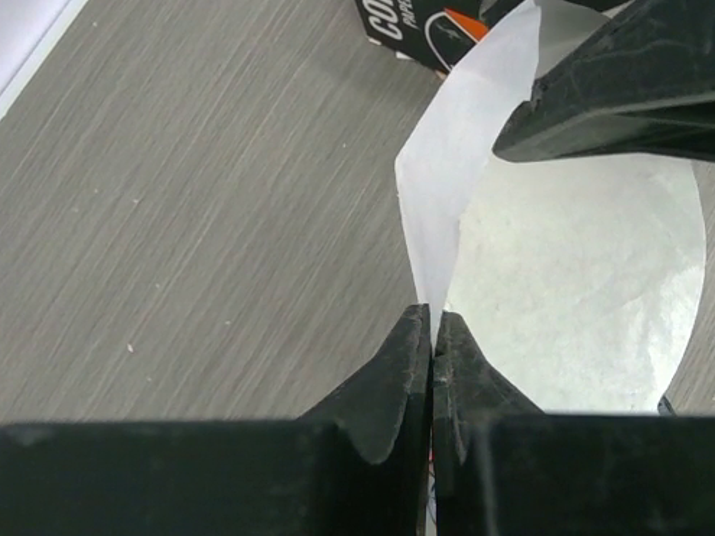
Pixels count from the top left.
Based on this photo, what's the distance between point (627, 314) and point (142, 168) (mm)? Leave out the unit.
432
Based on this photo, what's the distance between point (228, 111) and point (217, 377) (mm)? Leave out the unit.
203
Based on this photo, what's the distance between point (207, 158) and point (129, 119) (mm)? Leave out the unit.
77
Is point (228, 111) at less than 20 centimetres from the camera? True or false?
False.
